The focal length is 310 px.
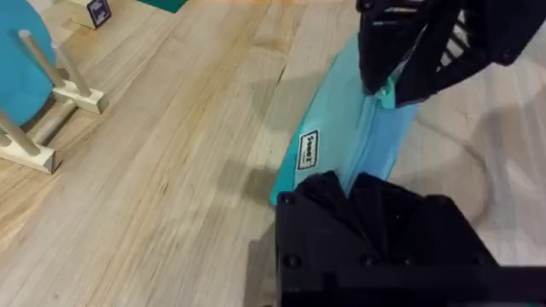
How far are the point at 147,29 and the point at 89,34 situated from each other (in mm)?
61

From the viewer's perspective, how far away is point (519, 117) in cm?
35.6

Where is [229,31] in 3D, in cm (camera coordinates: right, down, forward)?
(-4.9, -14.9, 37.0)

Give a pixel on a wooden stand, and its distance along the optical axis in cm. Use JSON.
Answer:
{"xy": [51, 128], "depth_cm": 26.6}

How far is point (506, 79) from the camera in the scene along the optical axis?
0.389 meters

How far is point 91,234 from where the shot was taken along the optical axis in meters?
0.232

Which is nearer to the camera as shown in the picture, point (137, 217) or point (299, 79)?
point (137, 217)

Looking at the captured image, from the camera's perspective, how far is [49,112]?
276 millimetres

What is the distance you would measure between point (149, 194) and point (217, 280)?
0.089 m

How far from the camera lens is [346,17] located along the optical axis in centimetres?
41.4

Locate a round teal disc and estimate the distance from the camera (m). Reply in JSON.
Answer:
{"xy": [17, 77], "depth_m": 0.248}

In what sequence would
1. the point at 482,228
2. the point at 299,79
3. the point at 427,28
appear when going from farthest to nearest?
1. the point at 299,79
2. the point at 482,228
3. the point at 427,28

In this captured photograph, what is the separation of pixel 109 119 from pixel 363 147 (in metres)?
0.228

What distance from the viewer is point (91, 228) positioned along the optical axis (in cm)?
23.5

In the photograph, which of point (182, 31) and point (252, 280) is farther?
point (182, 31)

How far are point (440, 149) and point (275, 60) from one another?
0.201 meters

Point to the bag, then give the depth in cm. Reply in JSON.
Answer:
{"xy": [342, 128], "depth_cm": 21.0}

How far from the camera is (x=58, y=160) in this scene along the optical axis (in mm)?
259

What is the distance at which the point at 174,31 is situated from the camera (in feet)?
1.176

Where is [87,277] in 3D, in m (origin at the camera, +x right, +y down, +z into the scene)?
(-0.128, 0.085, 0.217)
